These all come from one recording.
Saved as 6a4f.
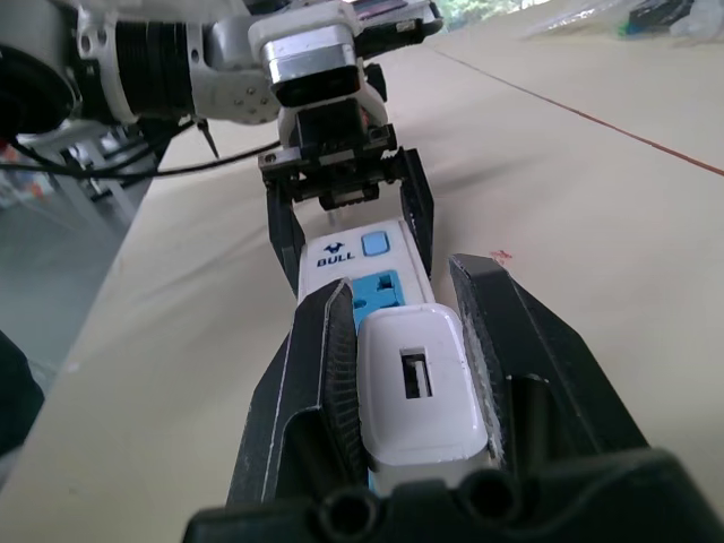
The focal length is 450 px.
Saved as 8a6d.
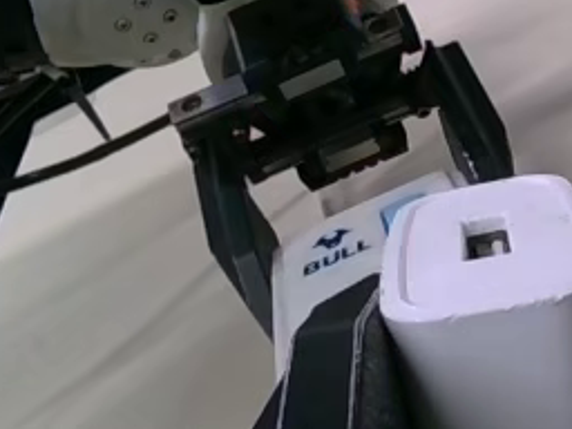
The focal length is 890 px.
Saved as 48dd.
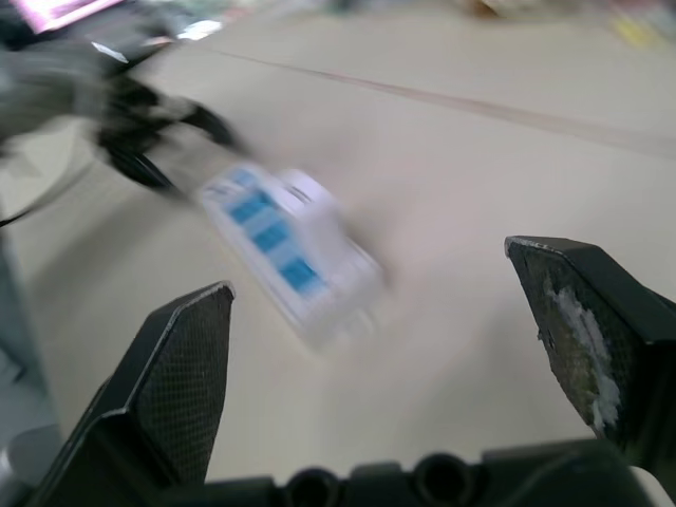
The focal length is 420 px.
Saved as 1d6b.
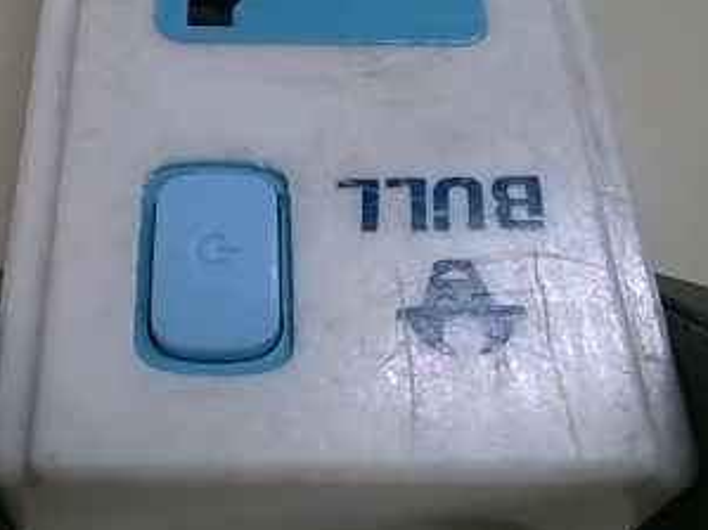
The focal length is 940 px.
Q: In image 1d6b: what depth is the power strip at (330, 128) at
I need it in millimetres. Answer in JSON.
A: {"value_mm": 86}
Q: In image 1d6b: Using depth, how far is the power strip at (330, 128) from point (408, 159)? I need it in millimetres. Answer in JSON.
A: {"value_mm": 8}
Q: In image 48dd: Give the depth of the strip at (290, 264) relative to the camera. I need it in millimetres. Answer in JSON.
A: {"value_mm": 214}
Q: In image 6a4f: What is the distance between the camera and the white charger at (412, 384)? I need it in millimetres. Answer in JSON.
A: {"value_mm": 87}
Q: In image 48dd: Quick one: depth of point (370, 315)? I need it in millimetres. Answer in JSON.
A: {"value_mm": 203}
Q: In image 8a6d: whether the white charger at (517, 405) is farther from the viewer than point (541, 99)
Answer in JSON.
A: {"value": false}
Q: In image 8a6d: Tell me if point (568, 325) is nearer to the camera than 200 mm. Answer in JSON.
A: {"value": true}
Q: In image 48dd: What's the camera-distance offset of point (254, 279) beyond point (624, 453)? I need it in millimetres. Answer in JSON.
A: {"value_mm": 172}
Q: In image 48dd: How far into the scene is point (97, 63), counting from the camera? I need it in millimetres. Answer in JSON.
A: {"value_mm": 295}
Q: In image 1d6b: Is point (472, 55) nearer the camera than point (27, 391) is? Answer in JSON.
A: {"value": false}
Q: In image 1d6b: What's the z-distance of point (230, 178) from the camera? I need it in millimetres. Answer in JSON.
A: {"value_mm": 82}
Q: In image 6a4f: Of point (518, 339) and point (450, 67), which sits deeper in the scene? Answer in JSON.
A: {"value": "point (450, 67)"}
